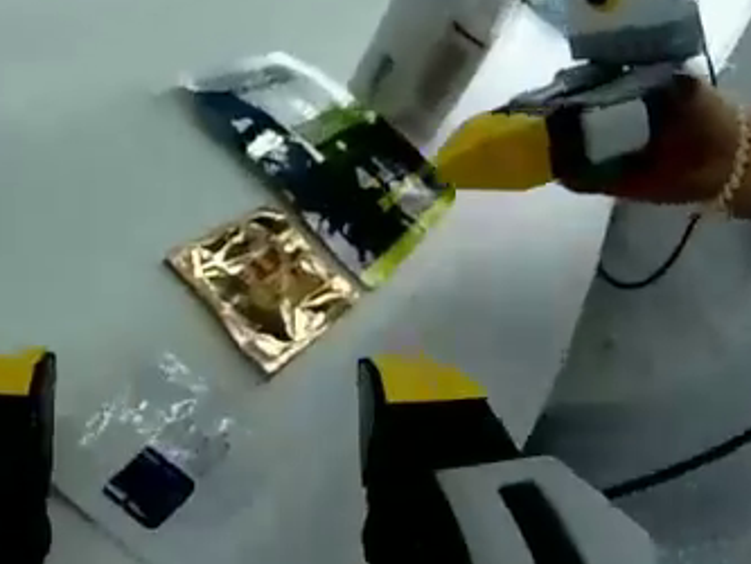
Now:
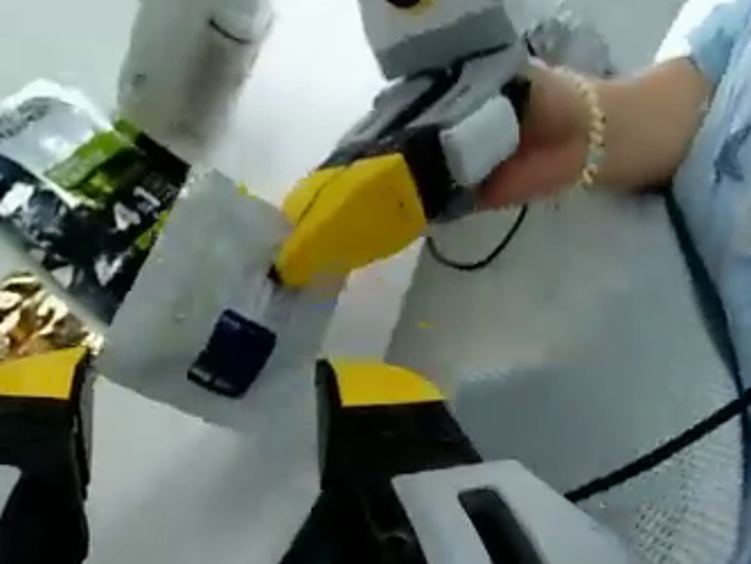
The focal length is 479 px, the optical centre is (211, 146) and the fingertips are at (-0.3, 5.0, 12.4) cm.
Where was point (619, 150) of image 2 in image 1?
out of view
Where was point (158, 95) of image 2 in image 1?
[398, 83]
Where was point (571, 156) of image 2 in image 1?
[717, 171]
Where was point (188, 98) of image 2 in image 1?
[422, 92]
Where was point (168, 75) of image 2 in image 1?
[409, 65]
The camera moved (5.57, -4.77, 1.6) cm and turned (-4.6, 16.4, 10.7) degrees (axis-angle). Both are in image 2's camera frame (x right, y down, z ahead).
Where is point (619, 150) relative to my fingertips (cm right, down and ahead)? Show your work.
Same point in image 1: out of view, so can't triangulate
Estimated depth ≈ 19.2 cm
Right of the camera ≈ 22.5 cm
Down from the camera ≈ 0.2 cm
From the fingertips = (right, down, depth) − fingertips = (22.5, 0.2, 19.2) − (-0.3, 5.0, 12.4) = (22.8, -4.8, 6.8) cm
Would closing now pinch that exact spot? no
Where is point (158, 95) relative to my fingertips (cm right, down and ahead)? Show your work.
Same point in image 1: (398, 83)
Lens distortion: too large to triangulate
Estimated depth ≈ 29.6 cm
Right of the camera = (x − centre x) × depth ÷ focal length = (158 − 211) × 29.6 ÷ 479 = -3.3 cm
Down from the camera = (y − centre y) × depth ÷ focal length = (95 − 146) × 29.6 ÷ 479 = -3.2 cm
From the fingertips = (right, down, depth) − fingertips = (-3.3, -3.2, 29.6) − (-0.3, 5.0, 12.4) = (-3.0, -8.2, 17.2) cm
Would closing now pinch that exact spot? no
